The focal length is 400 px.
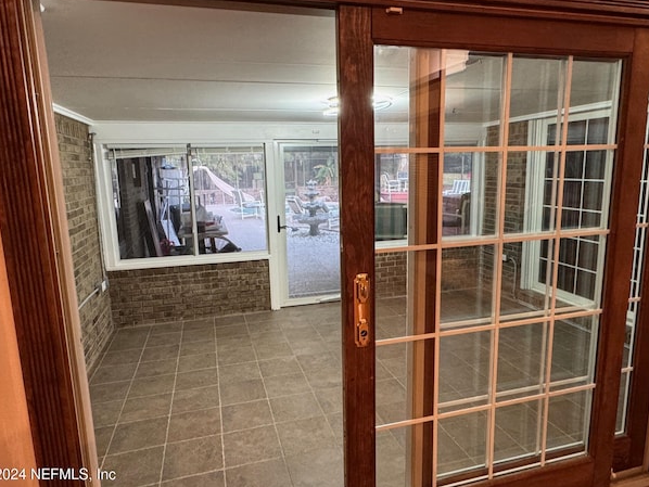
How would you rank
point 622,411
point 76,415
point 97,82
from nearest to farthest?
point 76,415 → point 622,411 → point 97,82

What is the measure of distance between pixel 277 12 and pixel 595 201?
1491 millimetres

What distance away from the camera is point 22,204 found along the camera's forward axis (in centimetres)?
110

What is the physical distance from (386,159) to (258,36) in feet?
2.76

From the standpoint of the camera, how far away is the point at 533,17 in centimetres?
143

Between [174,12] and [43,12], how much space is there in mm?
451

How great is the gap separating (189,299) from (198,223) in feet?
2.91

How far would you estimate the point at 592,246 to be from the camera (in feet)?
5.71

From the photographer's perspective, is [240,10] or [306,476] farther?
[306,476]

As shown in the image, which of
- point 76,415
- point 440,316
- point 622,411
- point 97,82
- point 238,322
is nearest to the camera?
point 76,415

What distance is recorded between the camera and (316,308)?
506cm

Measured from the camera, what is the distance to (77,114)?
3.67m

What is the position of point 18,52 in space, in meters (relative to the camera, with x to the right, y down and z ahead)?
(-0.79, -0.49, 1.04)

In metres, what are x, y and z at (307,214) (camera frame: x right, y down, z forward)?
(-0.22, -0.38, 5.22)

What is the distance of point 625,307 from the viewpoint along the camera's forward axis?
5.68 ft

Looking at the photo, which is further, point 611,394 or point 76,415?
point 611,394

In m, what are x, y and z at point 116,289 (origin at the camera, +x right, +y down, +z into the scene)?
(-2.27, 0.50, 4.45)

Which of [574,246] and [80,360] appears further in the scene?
[574,246]

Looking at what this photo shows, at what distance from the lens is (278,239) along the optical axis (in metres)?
4.94

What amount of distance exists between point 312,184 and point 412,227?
11.9 ft

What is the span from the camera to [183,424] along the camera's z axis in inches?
108

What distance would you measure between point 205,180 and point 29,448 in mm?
3759

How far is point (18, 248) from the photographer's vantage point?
3.65 feet
